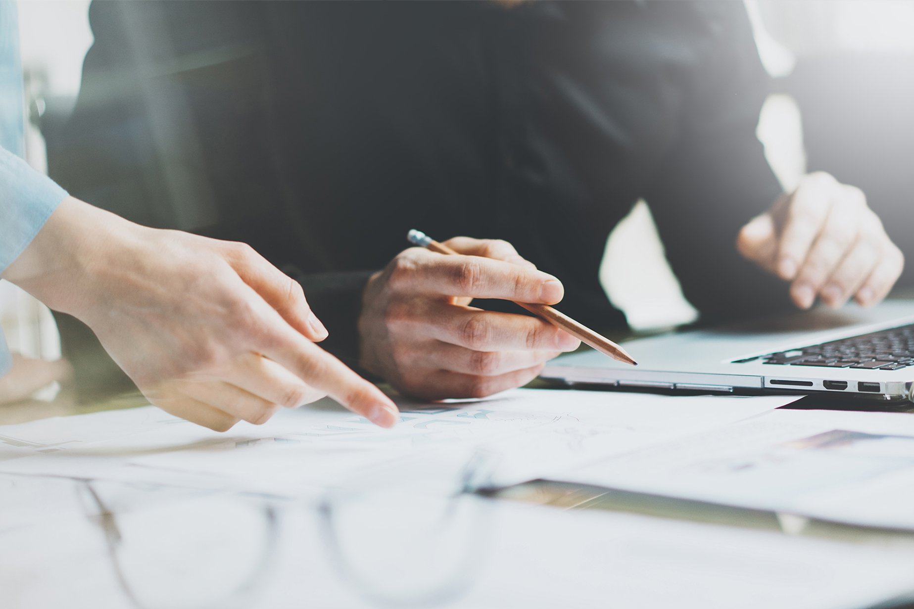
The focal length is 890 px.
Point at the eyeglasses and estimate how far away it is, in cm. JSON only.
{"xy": [246, 541], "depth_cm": 28.3}
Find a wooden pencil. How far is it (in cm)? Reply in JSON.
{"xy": [542, 308], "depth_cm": 49.2}
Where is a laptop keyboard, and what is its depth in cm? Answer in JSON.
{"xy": [866, 350], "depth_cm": 54.3}
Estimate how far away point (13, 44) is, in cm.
36.5
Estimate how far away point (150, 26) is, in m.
0.43
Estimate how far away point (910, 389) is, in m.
0.44
